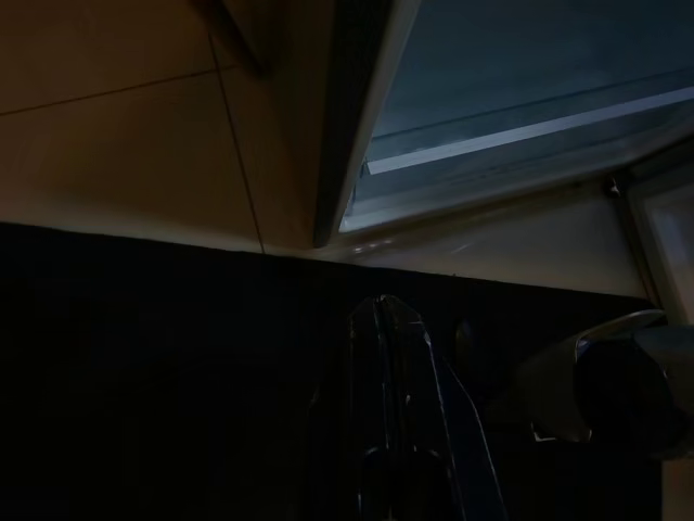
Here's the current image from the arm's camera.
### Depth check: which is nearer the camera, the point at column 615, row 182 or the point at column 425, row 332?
The point at column 425, row 332

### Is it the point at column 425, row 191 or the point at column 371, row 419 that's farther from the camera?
The point at column 425, row 191

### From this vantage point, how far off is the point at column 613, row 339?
Roughly 355 millimeters

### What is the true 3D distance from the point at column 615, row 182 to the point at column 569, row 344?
Roughly 462 millimeters

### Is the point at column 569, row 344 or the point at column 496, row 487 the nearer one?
The point at column 496, row 487

